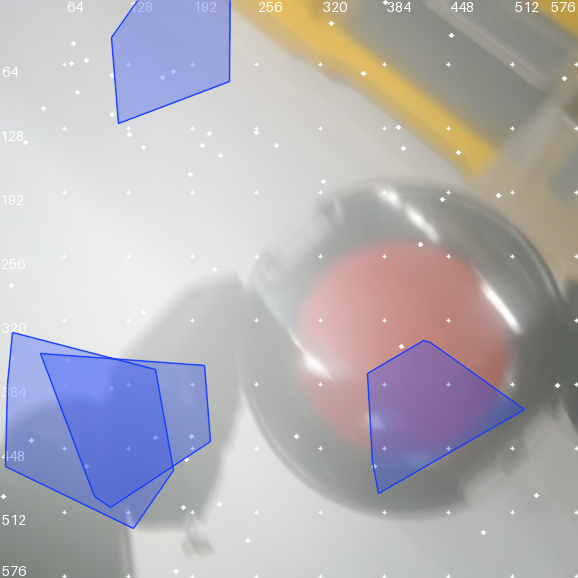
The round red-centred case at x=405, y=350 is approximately 5.2 centimetres in width.
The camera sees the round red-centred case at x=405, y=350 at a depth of 8.2 centimetres.
